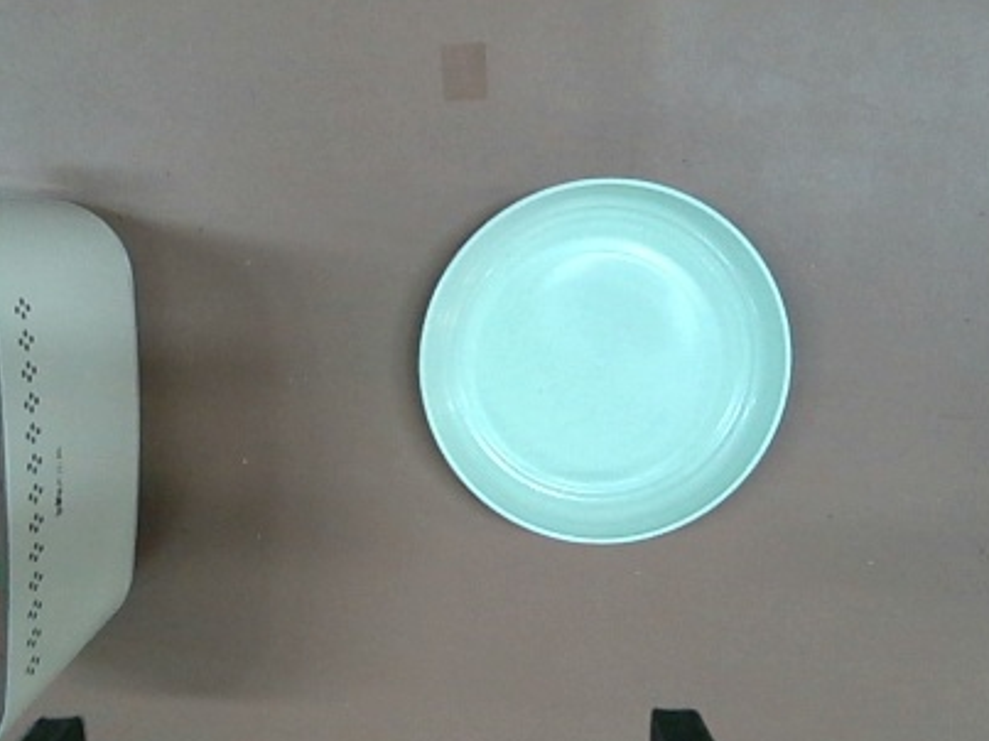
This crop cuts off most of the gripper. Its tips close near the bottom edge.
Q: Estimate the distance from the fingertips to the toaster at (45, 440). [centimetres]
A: 29.6
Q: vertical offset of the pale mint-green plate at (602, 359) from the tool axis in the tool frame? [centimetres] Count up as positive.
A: 3.9
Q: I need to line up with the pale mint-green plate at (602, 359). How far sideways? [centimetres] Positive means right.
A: 10.2
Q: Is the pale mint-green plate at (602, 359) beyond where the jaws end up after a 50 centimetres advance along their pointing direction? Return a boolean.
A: false
